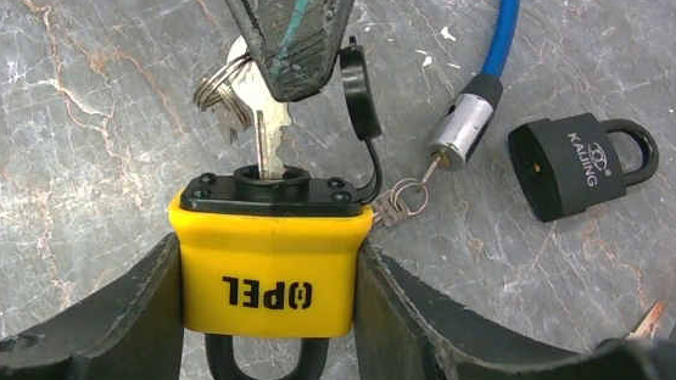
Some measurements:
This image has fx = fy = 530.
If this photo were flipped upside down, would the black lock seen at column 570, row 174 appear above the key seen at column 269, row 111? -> Yes
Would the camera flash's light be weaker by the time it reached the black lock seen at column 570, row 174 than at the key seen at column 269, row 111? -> Yes
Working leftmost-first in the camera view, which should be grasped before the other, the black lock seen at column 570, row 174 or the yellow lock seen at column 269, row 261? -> The yellow lock
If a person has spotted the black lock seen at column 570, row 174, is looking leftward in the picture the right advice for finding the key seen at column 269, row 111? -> Yes
